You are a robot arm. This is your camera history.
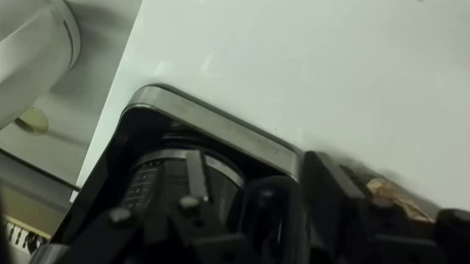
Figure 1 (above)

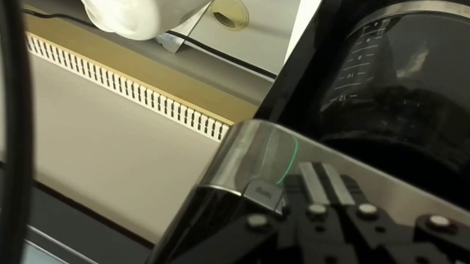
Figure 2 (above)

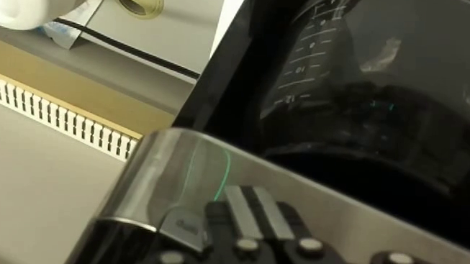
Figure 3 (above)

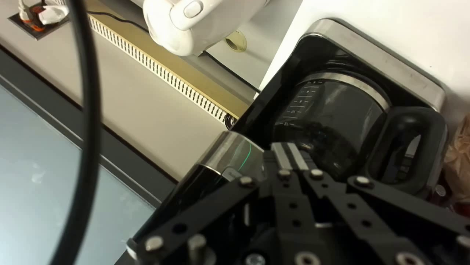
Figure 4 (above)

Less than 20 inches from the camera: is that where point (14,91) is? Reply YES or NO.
NO
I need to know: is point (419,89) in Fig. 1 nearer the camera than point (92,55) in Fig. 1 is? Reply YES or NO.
YES
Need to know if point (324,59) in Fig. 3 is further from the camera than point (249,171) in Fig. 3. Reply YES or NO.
YES
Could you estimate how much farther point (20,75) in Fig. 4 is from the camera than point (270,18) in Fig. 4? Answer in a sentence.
With point (270,18) in Fig. 4 set to zero depth, point (20,75) in Fig. 4 sits at 3.8 inches.
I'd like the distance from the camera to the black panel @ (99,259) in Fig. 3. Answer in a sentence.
The estimated depth of the black panel @ (99,259) in Fig. 3 from the camera is 6.9 inches.
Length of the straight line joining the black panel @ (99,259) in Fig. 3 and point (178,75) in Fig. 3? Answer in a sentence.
The distance of the black panel @ (99,259) in Fig. 3 from point (178,75) in Fig. 3 is about 21.7 inches.
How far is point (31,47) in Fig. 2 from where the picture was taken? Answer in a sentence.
The z-distance from the camera to point (31,47) in Fig. 2 is 29.3 inches.
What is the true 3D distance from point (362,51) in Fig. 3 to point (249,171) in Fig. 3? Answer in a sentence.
The direct distance between point (362,51) in Fig. 3 and point (249,171) in Fig. 3 works out to 4.5 inches.
